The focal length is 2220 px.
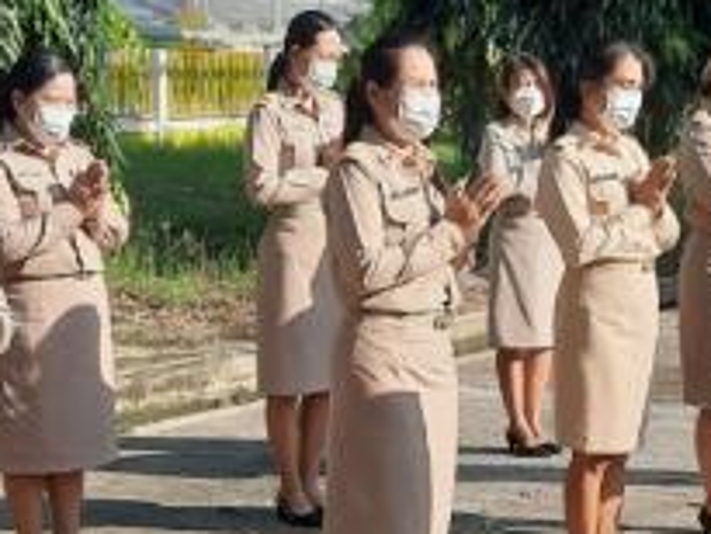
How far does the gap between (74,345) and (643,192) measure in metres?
1.75

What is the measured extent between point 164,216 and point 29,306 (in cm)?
1022

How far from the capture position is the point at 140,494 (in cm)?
819

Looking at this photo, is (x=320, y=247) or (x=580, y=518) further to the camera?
(x=320, y=247)

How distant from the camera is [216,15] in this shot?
110 ft

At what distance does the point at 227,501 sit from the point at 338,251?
3.05 m

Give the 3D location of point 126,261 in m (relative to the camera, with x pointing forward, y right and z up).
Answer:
(13.76, -1.40, 0.03)

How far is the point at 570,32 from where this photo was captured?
1482 cm

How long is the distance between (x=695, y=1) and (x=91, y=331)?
30.7 feet

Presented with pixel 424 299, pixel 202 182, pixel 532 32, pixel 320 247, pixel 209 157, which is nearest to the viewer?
pixel 424 299

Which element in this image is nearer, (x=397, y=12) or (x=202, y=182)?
(x=397, y=12)

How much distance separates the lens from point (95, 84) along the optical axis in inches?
380

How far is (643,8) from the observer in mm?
14673

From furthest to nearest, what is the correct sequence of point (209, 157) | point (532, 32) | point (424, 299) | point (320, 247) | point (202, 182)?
point (209, 157), point (202, 182), point (532, 32), point (320, 247), point (424, 299)

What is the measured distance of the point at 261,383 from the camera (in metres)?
7.71

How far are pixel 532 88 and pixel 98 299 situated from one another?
5.56 ft

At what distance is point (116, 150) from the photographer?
980 cm

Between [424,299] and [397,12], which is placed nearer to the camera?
[424,299]

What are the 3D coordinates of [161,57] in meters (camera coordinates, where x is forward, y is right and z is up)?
(30.28, -2.61, 2.82)

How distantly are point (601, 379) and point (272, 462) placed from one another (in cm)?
281

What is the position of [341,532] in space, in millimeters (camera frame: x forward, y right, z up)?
(5189, -32, -621)

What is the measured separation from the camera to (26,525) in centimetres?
664

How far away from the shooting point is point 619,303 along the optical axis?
636cm
